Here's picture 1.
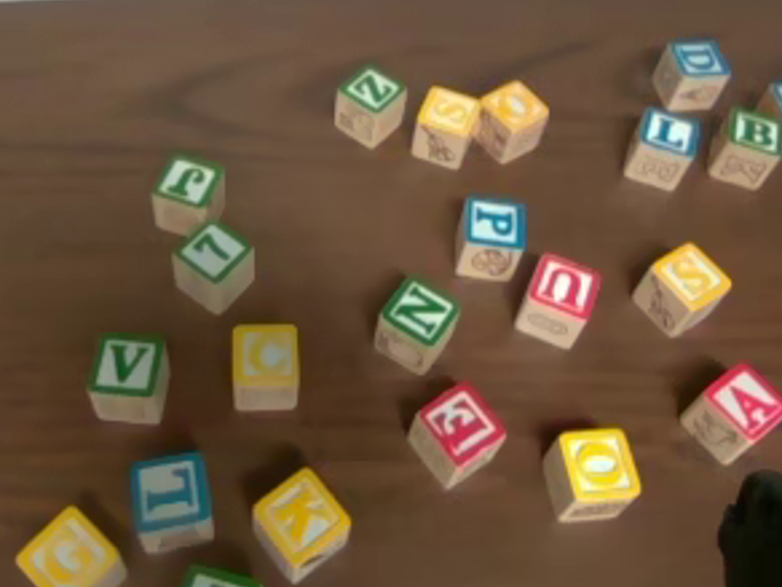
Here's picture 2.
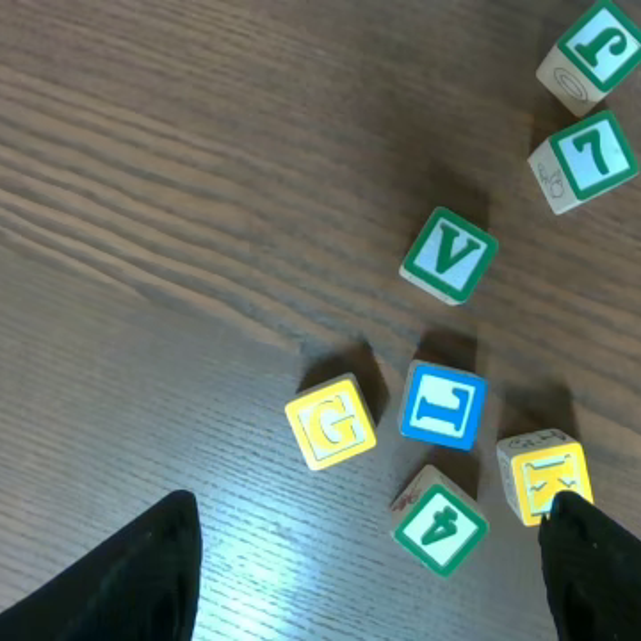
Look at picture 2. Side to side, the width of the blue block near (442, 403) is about 33 millimeters.
